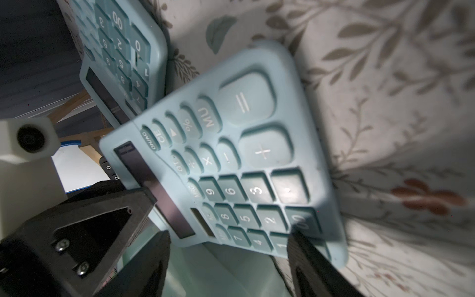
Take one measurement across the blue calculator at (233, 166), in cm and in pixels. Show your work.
Physical size ≈ 10.7 cm
Edge pixels: (185, 85), (286, 255)
Size in pixels = √((286 − 185)² + (255 − 85)²) = 198 px
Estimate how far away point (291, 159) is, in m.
0.068
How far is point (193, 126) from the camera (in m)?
0.086
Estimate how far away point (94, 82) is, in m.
0.196
